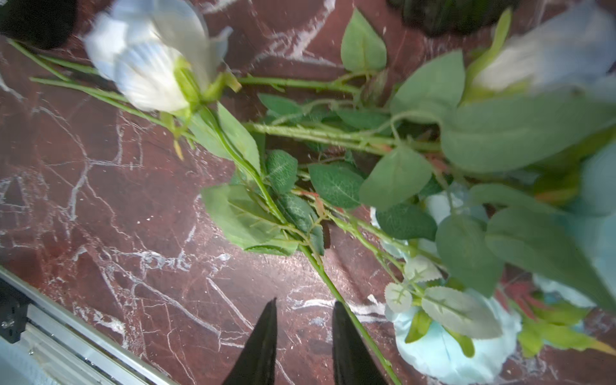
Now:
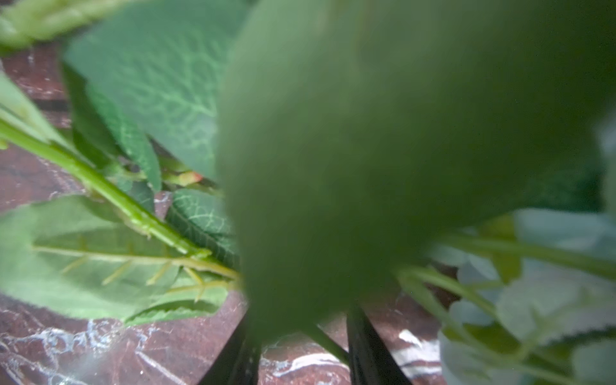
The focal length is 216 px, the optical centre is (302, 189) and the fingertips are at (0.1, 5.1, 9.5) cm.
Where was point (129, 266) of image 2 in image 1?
[260, 222]
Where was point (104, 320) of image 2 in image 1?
[197, 252]
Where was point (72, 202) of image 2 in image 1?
[242, 187]
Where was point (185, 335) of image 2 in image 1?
[244, 273]
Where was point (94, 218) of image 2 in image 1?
[248, 196]
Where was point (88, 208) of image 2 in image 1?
[246, 191]
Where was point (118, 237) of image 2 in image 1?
[255, 208]
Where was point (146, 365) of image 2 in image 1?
[210, 288]
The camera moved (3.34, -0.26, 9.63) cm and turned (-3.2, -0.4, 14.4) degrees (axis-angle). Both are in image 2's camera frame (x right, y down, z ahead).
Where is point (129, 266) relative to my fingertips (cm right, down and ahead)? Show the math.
Same point in image 1: (260, 222)
Lens distortion: small
With the camera's turn undone = (260, 222) rotated by (3.2, 0.4, -14.4) degrees = (270, 219)
Disparity in x = 270 - 129 = 141 px
Pixels from centre = 270 - 302 = -32 px
Depth = (focal length · move right - pixels from centre · move ahead) / disparity = (216 · 3.34 - (-32) · 9.63) / 141 = (721.44 - (-308.16)) / 141 = 1029.6 / 141 = 7.3 cm
Right of the camera ≈ -5.9 cm
Down from the camera ≈ 2.4 cm
From the fingertips = (right, down, depth) - fingertips = (-5.9, 2.4, 7.3) - (0.1, 5.1, 9.5) = (-6.0, -2.7, -2.2) cm
If I closed now, would that point be between the fingertips? no
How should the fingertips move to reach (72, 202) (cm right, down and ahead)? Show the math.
Same point in image 1: (242, 187)
Lens distortion: small
With the camera's turn undone = (242, 187) rotated by (3.2, 0.4, -14.4) degrees = (243, 190)
Disparity in x = 243 - 72 = 171 px
Pixels from centre = 243 - 302 = -59 px
Depth = (focal length · move right - pixels from centre · move ahead) / disparity = (216 · 3.34 - (-59) · 9.63) / 171 = (721.44 - (-568.17)) / 171 = 1289.61 / 171 = 7.5 cm
Right of the camera = (x - centre x) · depth / focal length = (72 - 302) · 7.5 / 216 = -8.0 cm
Down from the camera = (y - centre y) · depth / focal length = (202 - 189) · 7.5 / 216 = 0.5 cm
From the fingertips = (right, down, depth) - fingertips = (-8.0, 0.5, 7.5) - (0.1, 5.1, 9.5) = (-8.1, -4.6, -2.0) cm
If I closed now, would that point be between the fingertips? no
